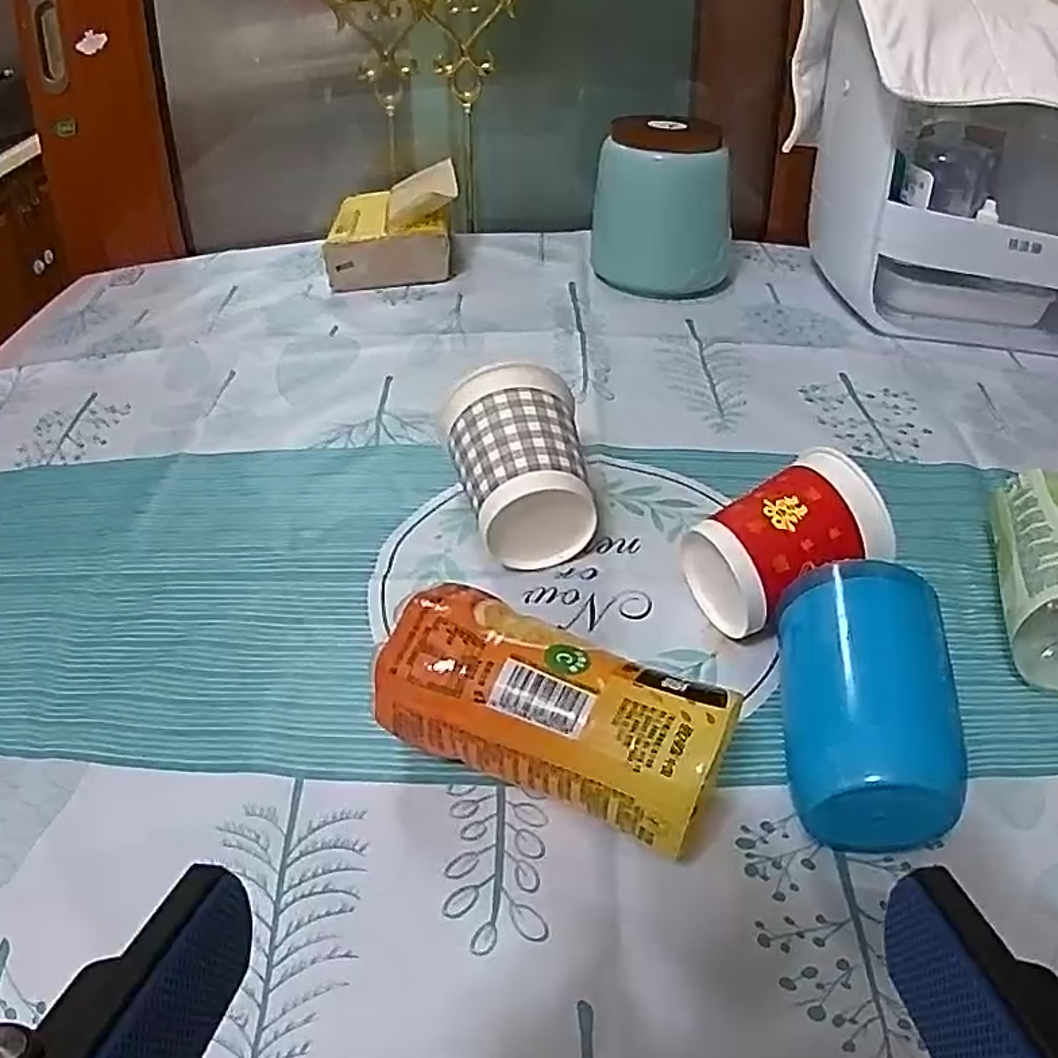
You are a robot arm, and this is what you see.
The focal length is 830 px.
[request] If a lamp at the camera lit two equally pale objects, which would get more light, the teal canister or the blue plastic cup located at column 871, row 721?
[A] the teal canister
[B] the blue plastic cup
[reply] [B]
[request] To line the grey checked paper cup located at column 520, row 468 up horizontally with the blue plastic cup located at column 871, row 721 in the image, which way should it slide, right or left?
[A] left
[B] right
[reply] [B]
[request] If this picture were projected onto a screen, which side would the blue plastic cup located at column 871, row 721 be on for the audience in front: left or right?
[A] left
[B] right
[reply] [B]
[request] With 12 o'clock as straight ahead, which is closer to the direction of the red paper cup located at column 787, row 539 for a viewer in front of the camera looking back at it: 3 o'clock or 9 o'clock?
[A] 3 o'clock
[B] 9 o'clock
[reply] [B]
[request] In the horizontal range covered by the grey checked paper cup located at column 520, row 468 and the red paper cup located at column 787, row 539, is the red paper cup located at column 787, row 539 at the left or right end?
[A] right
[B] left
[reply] [A]
